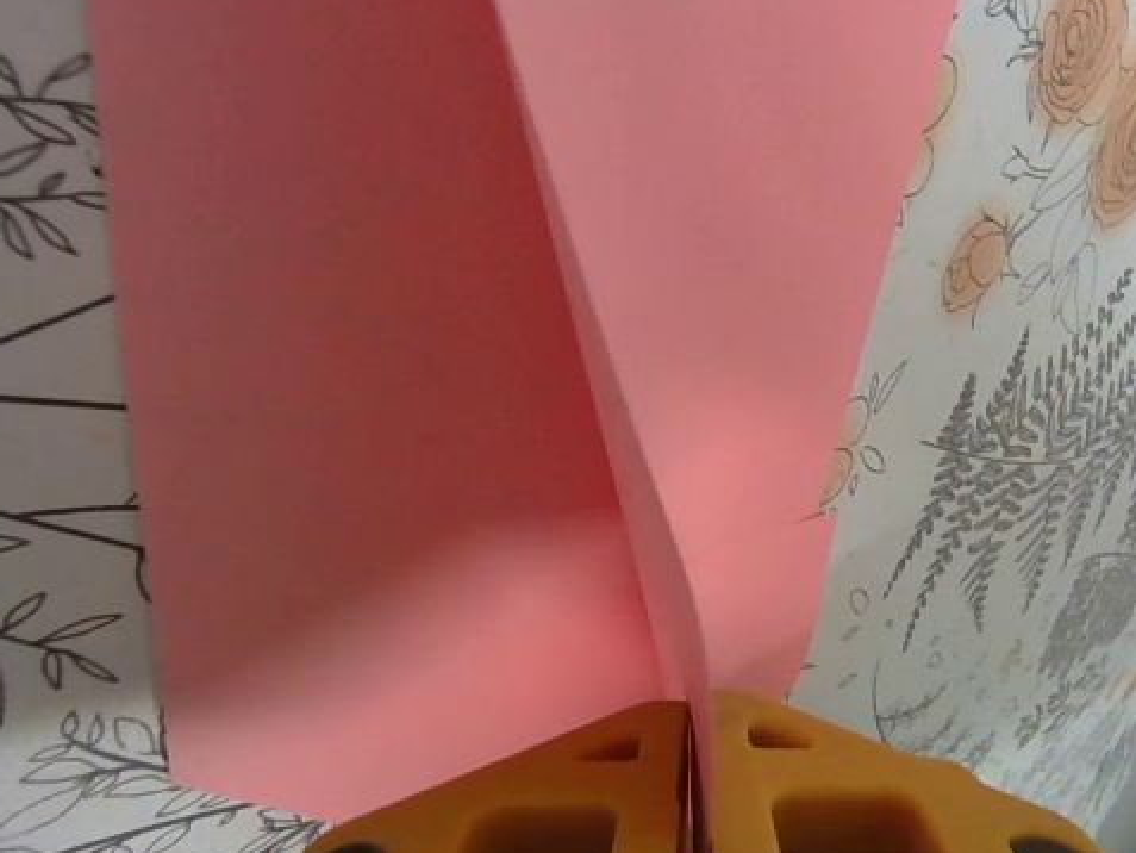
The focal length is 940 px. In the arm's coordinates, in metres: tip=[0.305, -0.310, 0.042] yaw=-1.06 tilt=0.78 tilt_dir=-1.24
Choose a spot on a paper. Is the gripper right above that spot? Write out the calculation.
Paper: pixel (403, 563)
Going straight down, the gripper lands at: (520, 591)
Error right in the image ≈ -0.014 m
Error up in the image ≈ 0.012 m
Image right, in the arm's axes = (cos(yaw), sin(yaw)) = (cos(-1.06), sin(-1.06)) = (0.489, -0.872)
Image up, in the arm's axes = (-sin(yaw), cos(yaw)) = (0.872, 0.489)
Move = error right × image right + error up × image up = -0.014 × (0.489, -0.872) + 0.012 × (0.872, 0.489) = (0.004, 0.018) m
Target = tip + move = (0.305, -0.310) + (0.004, 0.018) = (0.309, -0.292) m
Distance to move = √(0.004² + 0.018²) = 0.018 m
Lined up (within 0.02 m)? 0.018 < 0.02, so yes
